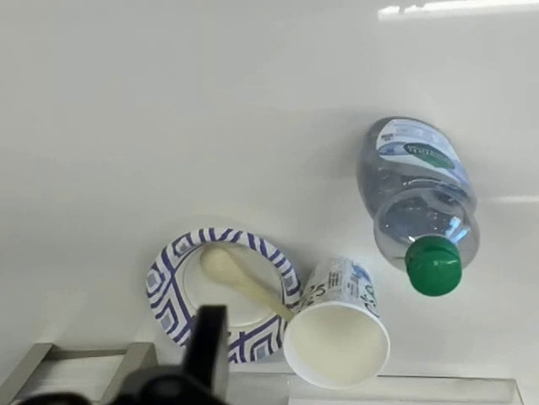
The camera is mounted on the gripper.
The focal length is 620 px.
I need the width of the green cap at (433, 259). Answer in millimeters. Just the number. 31
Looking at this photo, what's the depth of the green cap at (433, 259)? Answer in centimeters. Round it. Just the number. 36
